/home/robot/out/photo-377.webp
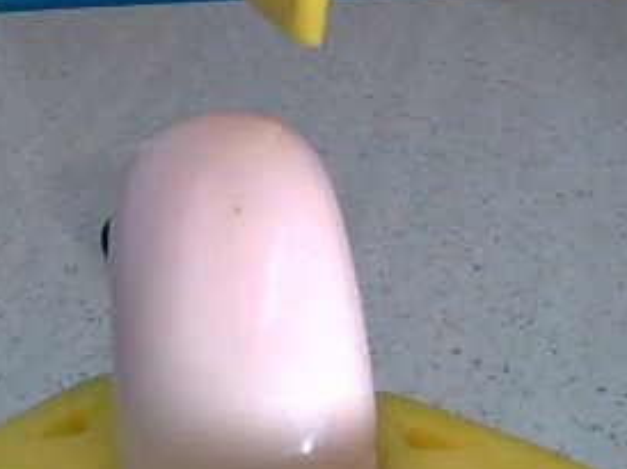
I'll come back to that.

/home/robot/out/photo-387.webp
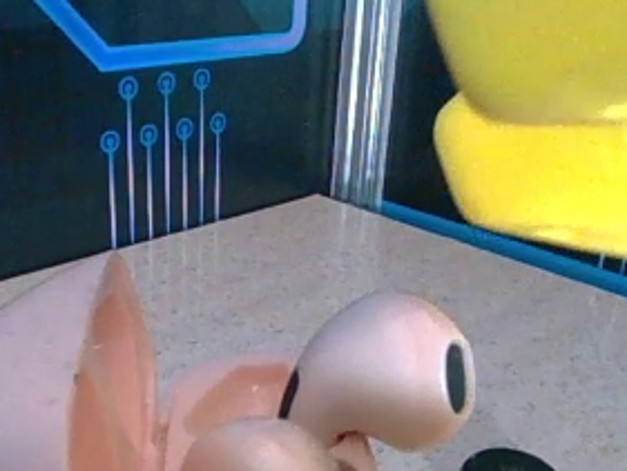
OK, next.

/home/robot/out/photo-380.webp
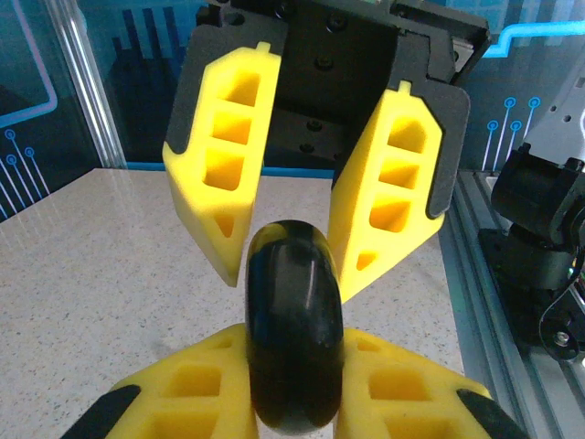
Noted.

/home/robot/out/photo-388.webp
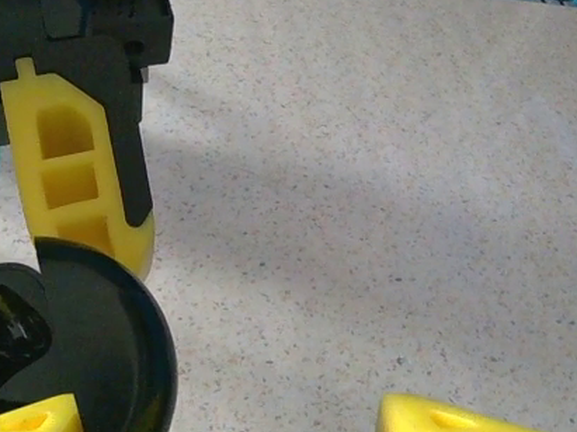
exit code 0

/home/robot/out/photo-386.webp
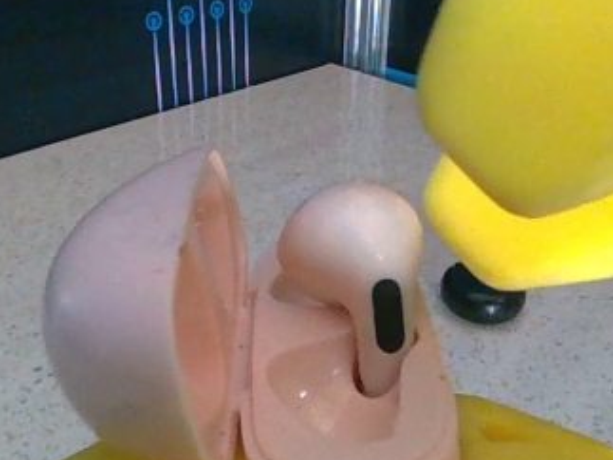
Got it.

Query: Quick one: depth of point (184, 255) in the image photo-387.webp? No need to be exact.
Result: Roughly 68cm.
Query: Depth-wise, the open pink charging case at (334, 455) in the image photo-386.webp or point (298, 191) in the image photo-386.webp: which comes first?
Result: The open pink charging case at (334, 455) in the image photo-386.webp.
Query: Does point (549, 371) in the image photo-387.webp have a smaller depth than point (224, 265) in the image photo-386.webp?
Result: No.
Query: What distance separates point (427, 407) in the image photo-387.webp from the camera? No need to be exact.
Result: Roughly 8cm.
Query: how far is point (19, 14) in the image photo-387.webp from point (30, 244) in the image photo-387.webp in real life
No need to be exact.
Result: Roughly 16cm.
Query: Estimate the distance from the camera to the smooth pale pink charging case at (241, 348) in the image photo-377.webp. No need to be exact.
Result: Roughly 6cm.
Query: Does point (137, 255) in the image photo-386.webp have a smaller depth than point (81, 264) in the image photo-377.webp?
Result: Yes.
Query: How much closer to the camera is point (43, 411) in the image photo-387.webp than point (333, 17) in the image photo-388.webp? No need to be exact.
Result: 54cm.
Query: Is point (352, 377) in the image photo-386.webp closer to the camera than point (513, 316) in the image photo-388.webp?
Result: Yes.
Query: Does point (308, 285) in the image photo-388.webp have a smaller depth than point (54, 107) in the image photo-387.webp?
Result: Yes.
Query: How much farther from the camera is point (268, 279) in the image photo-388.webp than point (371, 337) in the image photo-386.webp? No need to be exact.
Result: 32cm.
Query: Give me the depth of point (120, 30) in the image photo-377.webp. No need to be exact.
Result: Roughly 69cm.
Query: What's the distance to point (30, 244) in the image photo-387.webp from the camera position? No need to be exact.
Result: Roughly 63cm.
